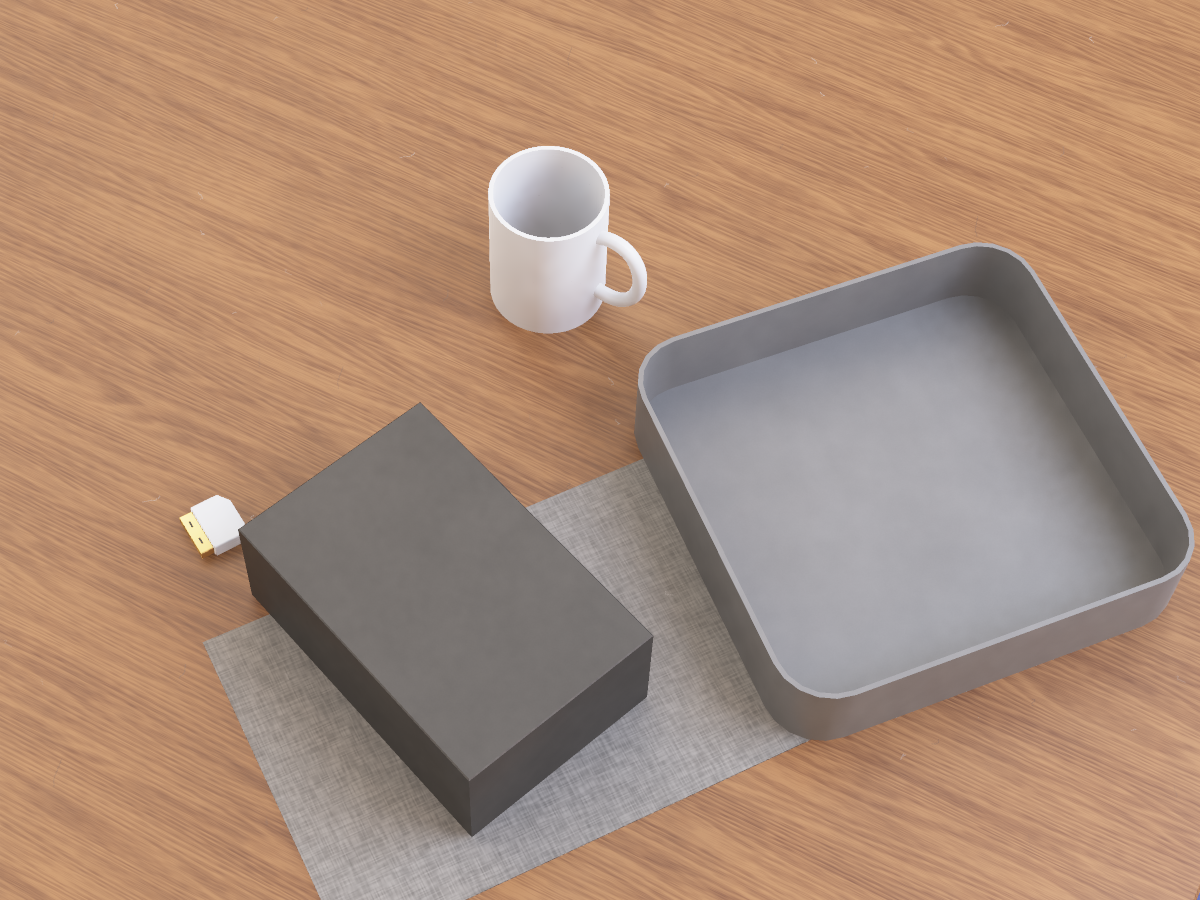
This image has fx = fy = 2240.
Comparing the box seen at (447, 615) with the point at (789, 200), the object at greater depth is the point at (789, 200).
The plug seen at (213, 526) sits 1.45 m from the camera.
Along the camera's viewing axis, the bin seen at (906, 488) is 1.49 m out.
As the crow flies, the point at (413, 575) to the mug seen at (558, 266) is 0.25 m.
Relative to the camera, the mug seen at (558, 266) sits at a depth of 1.49 m.
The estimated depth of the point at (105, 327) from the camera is 1.54 m.
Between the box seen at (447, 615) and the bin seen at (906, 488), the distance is 0.34 m.
